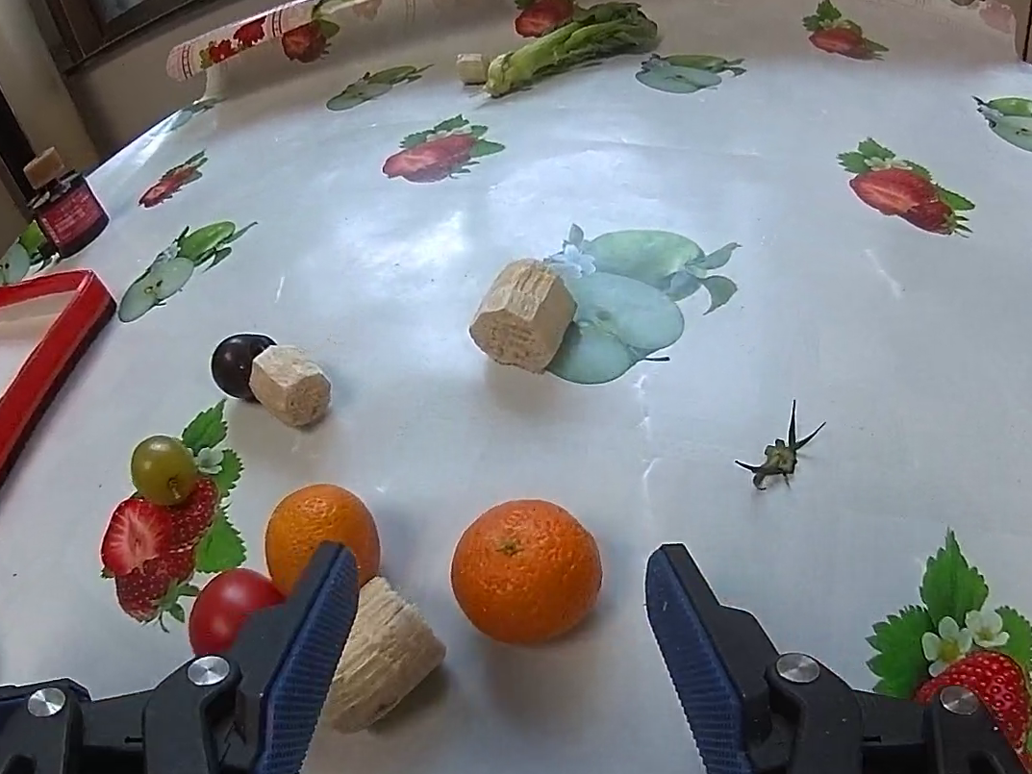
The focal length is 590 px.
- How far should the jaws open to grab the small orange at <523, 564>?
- 3.5 cm
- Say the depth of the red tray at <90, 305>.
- 28.3 cm
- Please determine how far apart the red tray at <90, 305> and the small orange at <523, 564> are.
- 30.2 cm
